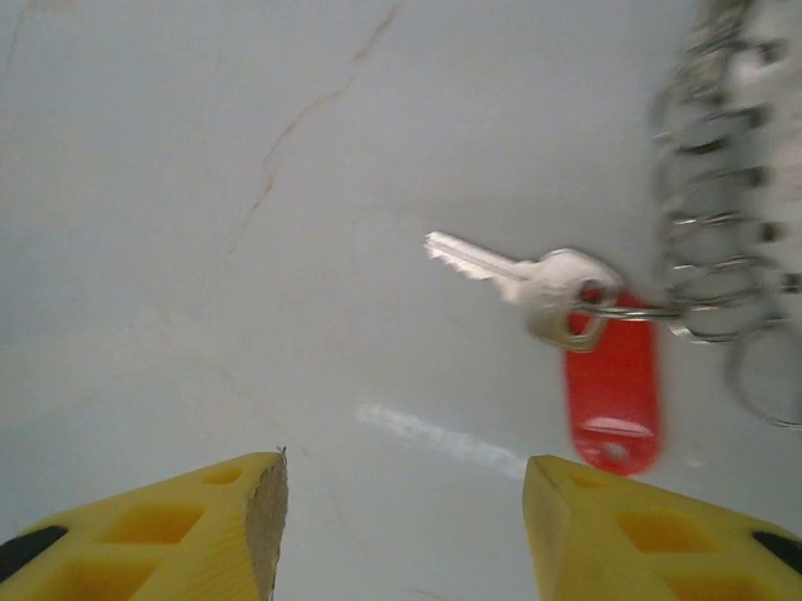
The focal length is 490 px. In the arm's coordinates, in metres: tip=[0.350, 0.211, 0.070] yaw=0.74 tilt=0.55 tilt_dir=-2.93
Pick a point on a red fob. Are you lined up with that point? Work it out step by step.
Red fob: at (612, 391)
Spot straight below the gripper: (494, 385)
Error right in the image ≈ 0.031 m
Error up in the image ≈ 0.006 m
Image right, in the arm's axes = (cos(yaw), sin(yaw)) = (cos(0.74), sin(0.74)) = (0.738, 0.674)
Image up, in the arm's axes = (-sin(yaw), cos(yaw)) = (-0.674, 0.738)
Move = error right × image right + error up × image up = 0.031 × (0.738, 0.674) + 0.006 × (-0.674, 0.738) = (0.019, 0.025) m
New position = tip + move = (0.350, 0.211) + (0.019, 0.025) = (0.369, 0.236) m
Length of the move = √(0.019² + 0.025²) = 0.031 m
Lined up (within 0.02 m)? 0.031 ≥ 0.02, so no
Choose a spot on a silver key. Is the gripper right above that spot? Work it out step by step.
Silver key: at (520, 278)
Spot straight below the gripper: (494, 385)
Error right in the image ≈ 0.006 m
Error up in the image ≈ 0.032 m
Image right, in the arm's axes = (cos(yaw), sin(yaw)) = (cos(0.74), sin(0.74)) = (0.738, 0.674)
Image up, in the arm's axes = (-sin(yaw), cos(yaw)) = (-0.674, 0.738)
Move = error right × image right + error up × image up = 0.006 × (0.738, 0.674) + 0.032 × (-0.674, 0.738) = (-0.017, 0.028) m
New position = tip + move = (0.350, 0.211) + (-0.017, 0.028) = (0.333, 0.239) m
Length of the move = √((-0.017)² + 0.028²) = 0.033 m
Lined up (within 0.02 m)? 0.033 ≥ 0.02, so no
